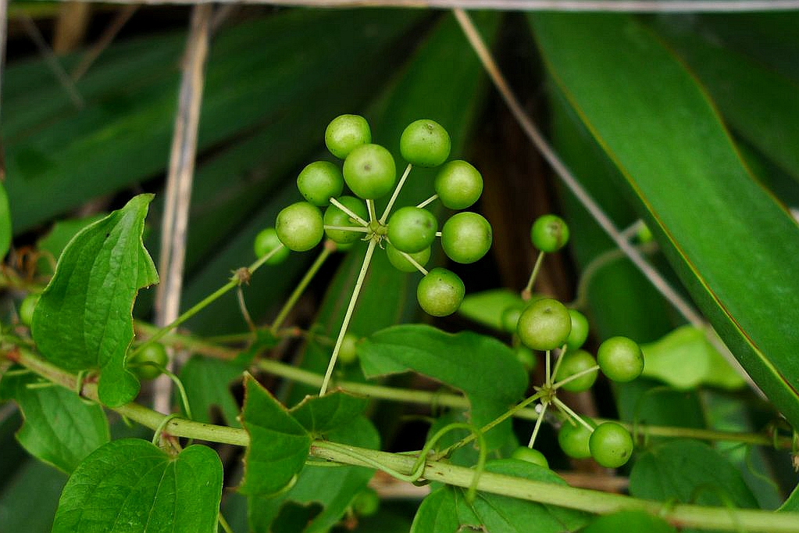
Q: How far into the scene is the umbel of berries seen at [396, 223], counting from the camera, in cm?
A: 14.8 centimeters
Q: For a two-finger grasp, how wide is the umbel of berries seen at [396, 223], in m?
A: 0.032 meters
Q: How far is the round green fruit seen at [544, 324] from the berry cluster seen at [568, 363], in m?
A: 0.018 meters
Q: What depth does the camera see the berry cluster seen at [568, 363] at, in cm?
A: 17.3 centimeters
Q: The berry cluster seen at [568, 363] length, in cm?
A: 4.1 centimeters
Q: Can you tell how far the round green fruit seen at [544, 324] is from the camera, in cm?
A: 15.9 centimeters
